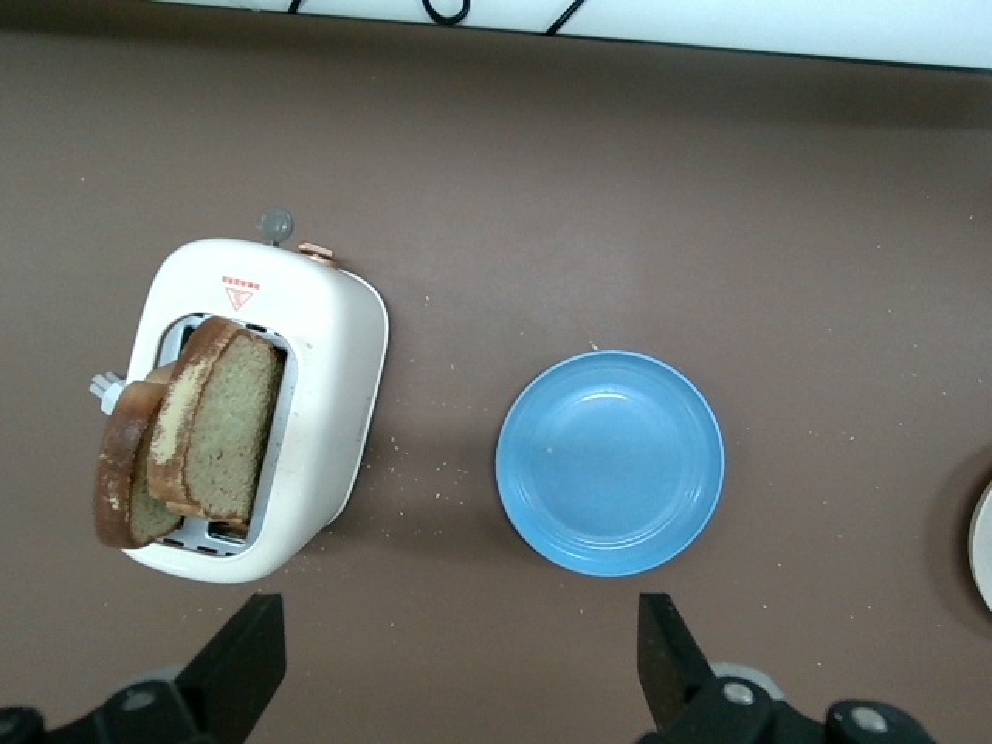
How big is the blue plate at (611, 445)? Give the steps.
True size ≈ 19.8 cm
Opposite edges: (496, 463), (723, 463)
Size in the image = 723 - 496 = 227 px
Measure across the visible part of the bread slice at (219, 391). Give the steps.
True size ≈ 10.2 cm
Opposite edges: (192, 513), (235, 324)
Size in the image = √((235 - 192)² + (513 - 324)²) = 194 px
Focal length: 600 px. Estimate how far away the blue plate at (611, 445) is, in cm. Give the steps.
Depth = focal length · true size / size in the image = 600 · 19.8 / 227 = 52.3 cm
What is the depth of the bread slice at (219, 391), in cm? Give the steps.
Depth = focal length · true size / size in the image = 600 · 10.2 / 194 = 31.5 cm
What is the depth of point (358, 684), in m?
0.55
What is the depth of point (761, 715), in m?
0.10
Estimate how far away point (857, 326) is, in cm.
54.1
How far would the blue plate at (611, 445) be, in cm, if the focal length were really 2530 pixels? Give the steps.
Depth = focal length · true size / size in the image = 2530 · 19.8 / 227 = 220.7 cm
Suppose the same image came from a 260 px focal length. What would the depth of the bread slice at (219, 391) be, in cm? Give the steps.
Depth = focal length · true size / size in the image = 260 · 10.2 / 194 = 13.7 cm
